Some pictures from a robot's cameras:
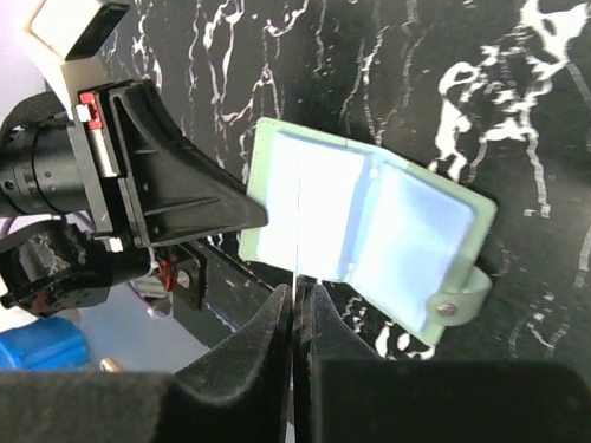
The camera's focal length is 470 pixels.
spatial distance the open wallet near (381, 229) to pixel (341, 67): 10.5cm
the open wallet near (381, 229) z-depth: 29.3cm
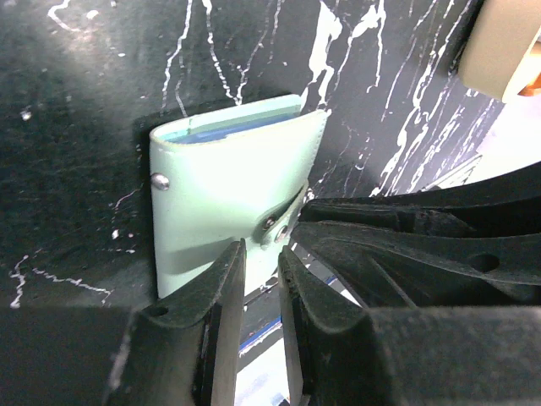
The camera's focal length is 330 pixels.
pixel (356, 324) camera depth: 3.9cm
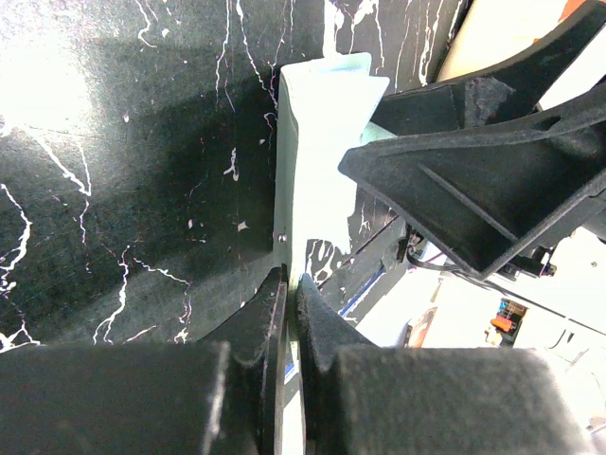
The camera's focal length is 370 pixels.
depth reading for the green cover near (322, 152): 19.6cm
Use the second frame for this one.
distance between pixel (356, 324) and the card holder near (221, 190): 8.9cm
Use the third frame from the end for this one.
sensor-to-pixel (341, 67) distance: 29.4cm
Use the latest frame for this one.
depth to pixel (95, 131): 11.0cm
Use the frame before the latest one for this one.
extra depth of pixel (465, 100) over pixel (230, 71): 23.0cm
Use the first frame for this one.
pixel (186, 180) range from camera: 30.0cm
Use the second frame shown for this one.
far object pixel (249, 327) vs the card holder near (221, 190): Pixel (249, 327)
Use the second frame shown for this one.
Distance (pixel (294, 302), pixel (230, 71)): 8.1cm
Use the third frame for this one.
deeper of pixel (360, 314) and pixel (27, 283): Pixel (360, 314)
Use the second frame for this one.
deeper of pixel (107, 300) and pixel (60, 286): Pixel (107, 300)
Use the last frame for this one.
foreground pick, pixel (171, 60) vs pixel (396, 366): Pixel (396, 366)
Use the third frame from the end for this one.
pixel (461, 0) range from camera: 23.1cm
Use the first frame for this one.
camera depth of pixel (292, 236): 32.4cm
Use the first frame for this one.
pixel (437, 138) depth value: 25.8cm
